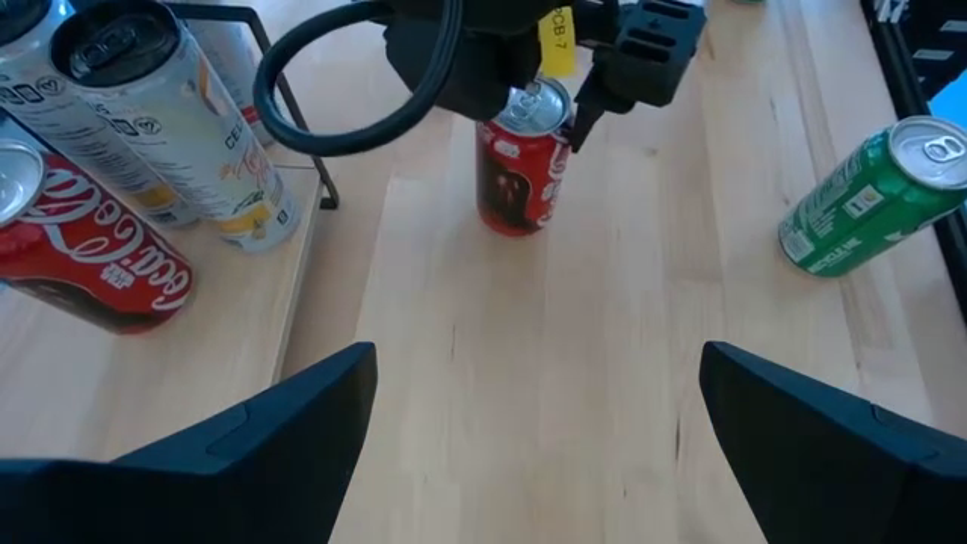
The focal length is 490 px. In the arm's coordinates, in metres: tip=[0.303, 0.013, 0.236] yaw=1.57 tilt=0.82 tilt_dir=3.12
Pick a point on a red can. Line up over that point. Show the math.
Red can: pixel (520, 166)
Where the gripper would land: (498, 472)
Offset right in the picture ≈ 0.014 m
Offset up in the picture ≈ 0.176 m
Picture right, in the arm's axes = (cos(yaw), sin(yaw)) = (cos(1.57), sin(1.57)) = (0.001, 1.000)
Picture up, in the arm's axes = (-sin(yaw), cos(yaw)) = (-1.000, 0.001)
Move = offset right × picture right + offset up × picture up = 0.014 × (0.001, 1.000) + 0.176 × (-1.000, 0.001) = (-0.176, 0.014) m
Goal = tip + move = (0.303, 0.013) + (-0.176, 0.014) = (0.127, 0.027) m
Distance to move = √((-0.176)² + 0.014²) = 0.177 m
Lined up before the move (within 0.02 m)? 0.177 ≥ 0.02, so no
